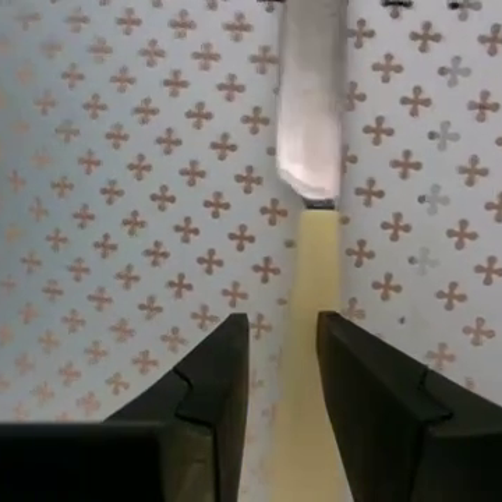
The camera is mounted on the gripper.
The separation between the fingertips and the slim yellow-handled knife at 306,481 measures 2 in.
